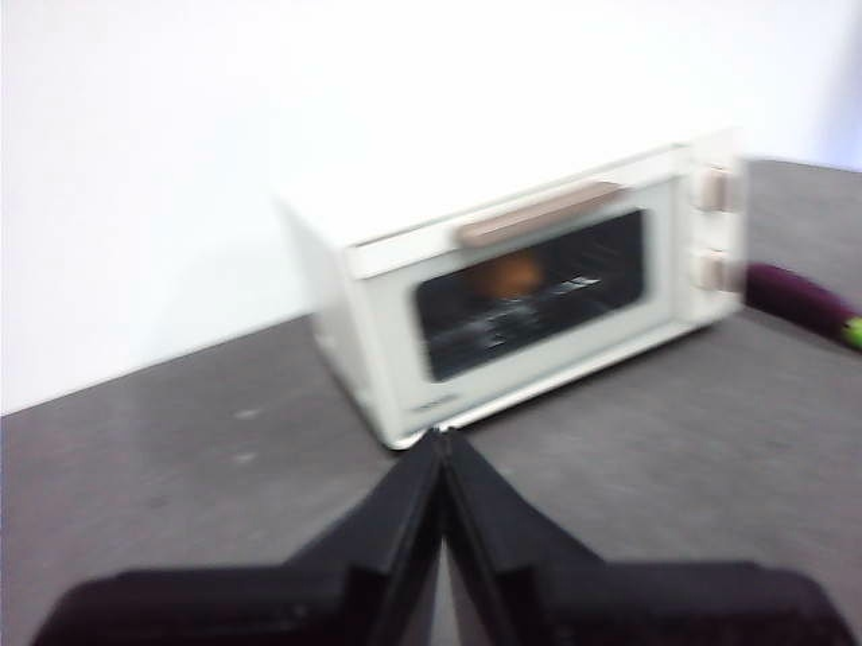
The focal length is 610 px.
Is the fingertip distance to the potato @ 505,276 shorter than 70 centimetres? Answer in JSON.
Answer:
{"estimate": true}
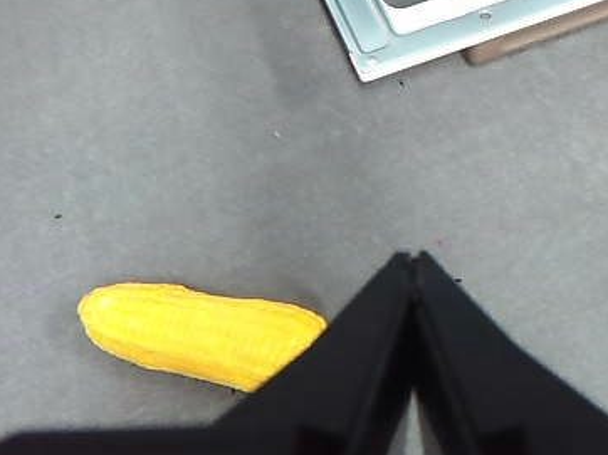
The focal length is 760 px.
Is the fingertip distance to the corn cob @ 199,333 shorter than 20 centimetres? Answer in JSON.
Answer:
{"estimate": false}
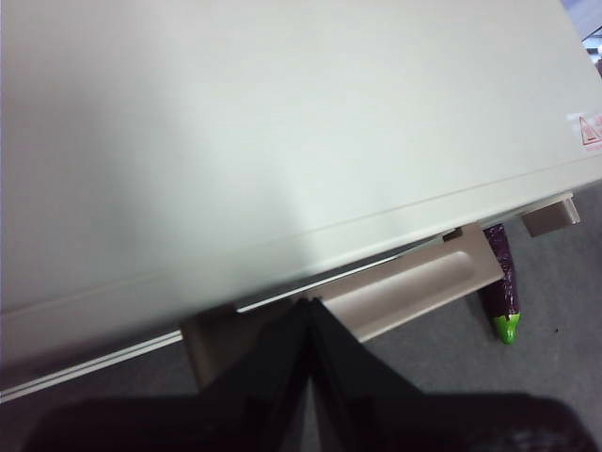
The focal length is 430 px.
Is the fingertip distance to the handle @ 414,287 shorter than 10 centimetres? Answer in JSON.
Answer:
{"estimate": true}
